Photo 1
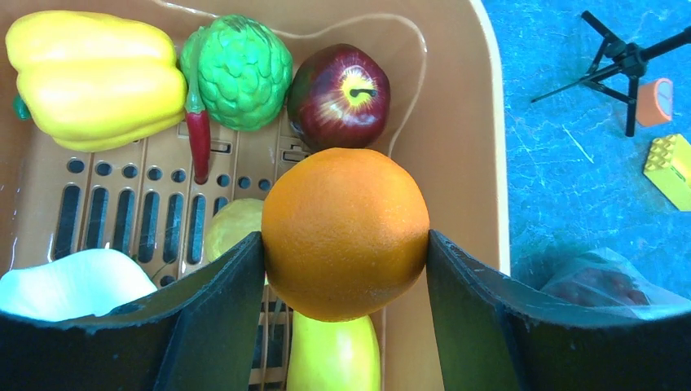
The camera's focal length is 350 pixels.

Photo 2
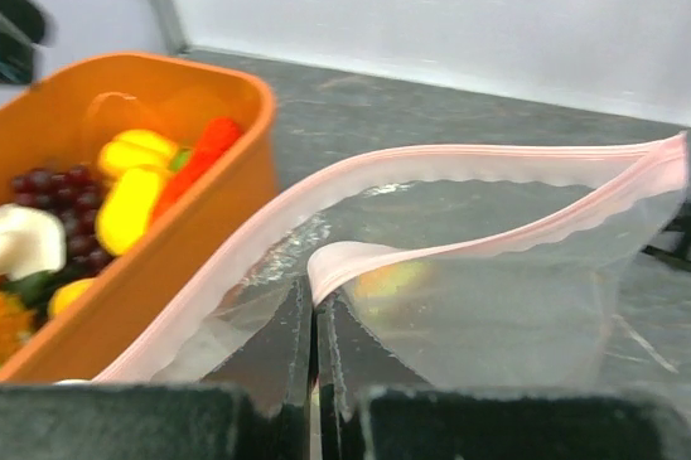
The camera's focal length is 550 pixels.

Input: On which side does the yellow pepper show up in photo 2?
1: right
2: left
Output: 2
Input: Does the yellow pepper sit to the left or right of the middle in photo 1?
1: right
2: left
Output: 2
